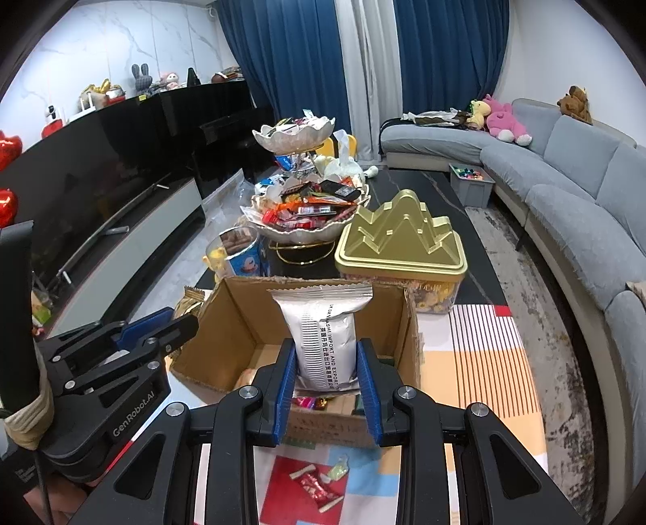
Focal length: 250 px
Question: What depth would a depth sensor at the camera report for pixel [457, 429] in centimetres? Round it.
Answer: Estimated at 6 cm.

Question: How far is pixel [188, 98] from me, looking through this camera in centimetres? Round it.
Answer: It's roughly 130 cm from the lens.

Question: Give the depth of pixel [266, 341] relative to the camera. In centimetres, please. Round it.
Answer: The camera is 38 cm from pixel [266, 341].

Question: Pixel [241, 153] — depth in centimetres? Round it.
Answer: I'd estimate 172 cm.

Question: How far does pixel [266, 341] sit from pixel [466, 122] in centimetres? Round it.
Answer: I'd say 227 cm.

